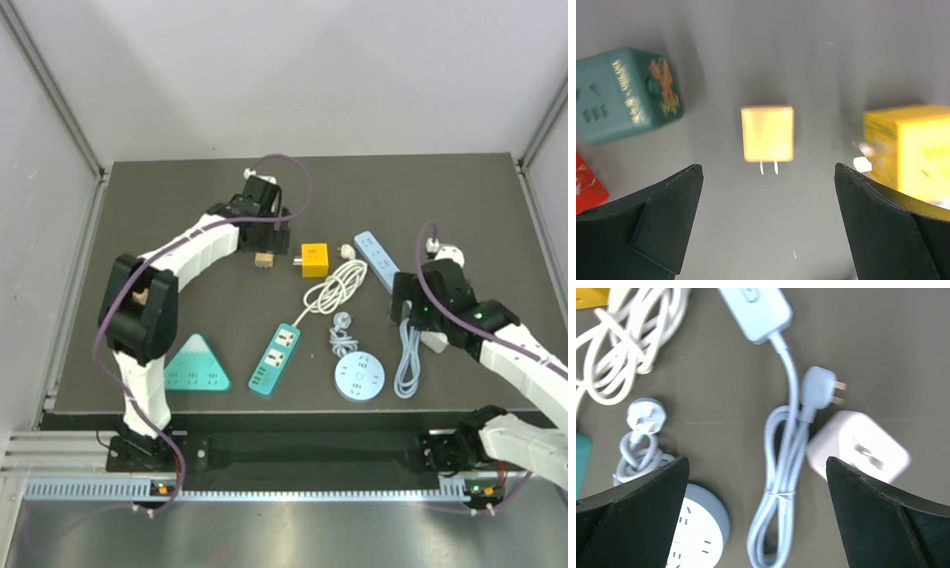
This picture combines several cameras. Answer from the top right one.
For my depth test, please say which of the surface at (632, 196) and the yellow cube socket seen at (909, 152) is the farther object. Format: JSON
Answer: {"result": "yellow cube socket seen at (909, 152)"}
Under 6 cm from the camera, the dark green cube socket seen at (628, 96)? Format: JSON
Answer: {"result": false}
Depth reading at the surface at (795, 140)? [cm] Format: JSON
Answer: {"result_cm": 20.7}
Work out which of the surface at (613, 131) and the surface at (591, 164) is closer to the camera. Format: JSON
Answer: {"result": "surface at (613, 131)"}
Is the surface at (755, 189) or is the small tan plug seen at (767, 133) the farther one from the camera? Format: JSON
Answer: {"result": "surface at (755, 189)"}
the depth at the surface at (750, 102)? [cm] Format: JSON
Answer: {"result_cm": 20.0}
